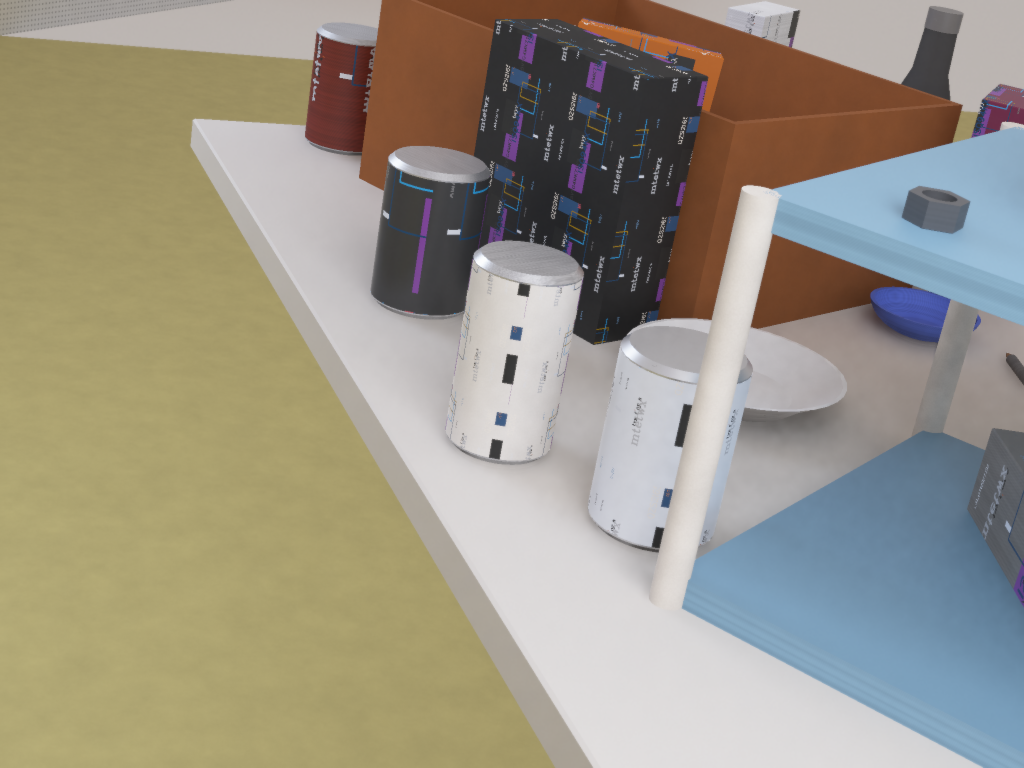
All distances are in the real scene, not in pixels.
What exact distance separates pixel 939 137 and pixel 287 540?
1623mm

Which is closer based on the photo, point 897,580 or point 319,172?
point 897,580

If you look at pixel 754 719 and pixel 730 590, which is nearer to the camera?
pixel 754 719

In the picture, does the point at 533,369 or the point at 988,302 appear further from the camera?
the point at 533,369

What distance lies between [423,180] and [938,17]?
0.53 meters

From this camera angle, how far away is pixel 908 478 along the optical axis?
1004 mm

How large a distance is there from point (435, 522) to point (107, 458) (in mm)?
2075

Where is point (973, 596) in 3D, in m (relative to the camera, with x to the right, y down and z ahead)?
(0.251, 0.115, 0.875)

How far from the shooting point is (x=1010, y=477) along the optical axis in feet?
3.00

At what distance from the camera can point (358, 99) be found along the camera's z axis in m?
1.49

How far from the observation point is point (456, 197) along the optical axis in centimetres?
112.7

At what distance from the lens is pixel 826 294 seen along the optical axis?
131.1cm

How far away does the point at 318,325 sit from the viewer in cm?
113.1

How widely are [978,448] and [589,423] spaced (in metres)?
0.26

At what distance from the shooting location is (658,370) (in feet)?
2.82

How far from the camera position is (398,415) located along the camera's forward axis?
100.9 centimetres

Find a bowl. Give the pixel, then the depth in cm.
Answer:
[912, 311], 134.3 cm

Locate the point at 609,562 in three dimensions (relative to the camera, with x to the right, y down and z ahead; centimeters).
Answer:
(5.3, 9.7, 88.0)
